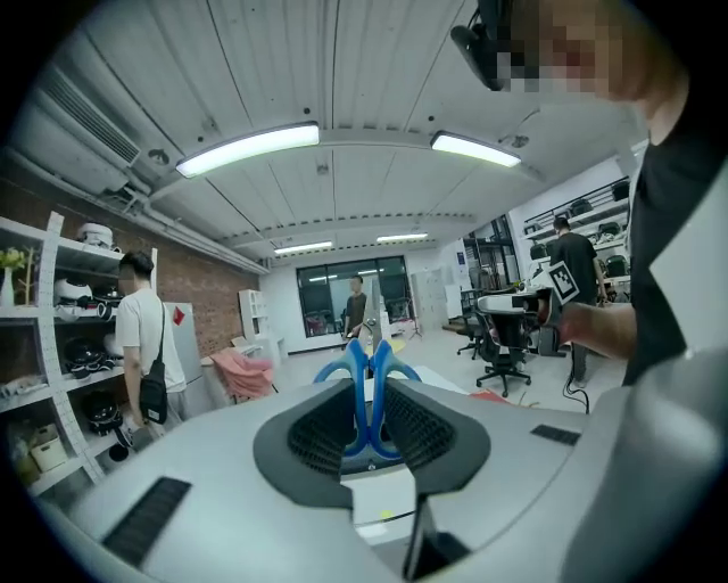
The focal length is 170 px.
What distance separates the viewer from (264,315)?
420.5 cm

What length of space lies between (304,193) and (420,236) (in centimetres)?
264.2

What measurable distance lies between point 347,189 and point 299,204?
824 millimetres

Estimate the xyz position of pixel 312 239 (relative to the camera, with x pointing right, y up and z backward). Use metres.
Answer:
(-1.376, 1.348, -4.101)

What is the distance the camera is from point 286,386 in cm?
270.3

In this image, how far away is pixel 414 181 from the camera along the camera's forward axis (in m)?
2.334

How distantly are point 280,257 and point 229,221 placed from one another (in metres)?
2.432

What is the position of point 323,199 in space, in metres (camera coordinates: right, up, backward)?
(-0.700, 1.510, -2.529)

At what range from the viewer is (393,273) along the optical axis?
544.6 centimetres

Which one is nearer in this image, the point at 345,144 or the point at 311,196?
the point at 345,144

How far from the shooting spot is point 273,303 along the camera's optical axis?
478.0cm

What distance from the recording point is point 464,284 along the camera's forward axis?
5.560 m

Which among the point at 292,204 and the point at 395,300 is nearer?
the point at 292,204

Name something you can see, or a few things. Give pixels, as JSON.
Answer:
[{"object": "blue scissors", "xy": [367, 387]}]

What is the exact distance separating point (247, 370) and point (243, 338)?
1.609m

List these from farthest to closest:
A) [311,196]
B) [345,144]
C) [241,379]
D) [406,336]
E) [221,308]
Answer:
[406,336] → [221,308] → [311,196] → [241,379] → [345,144]

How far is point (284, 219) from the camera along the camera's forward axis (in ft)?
9.401

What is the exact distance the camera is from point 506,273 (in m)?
5.900
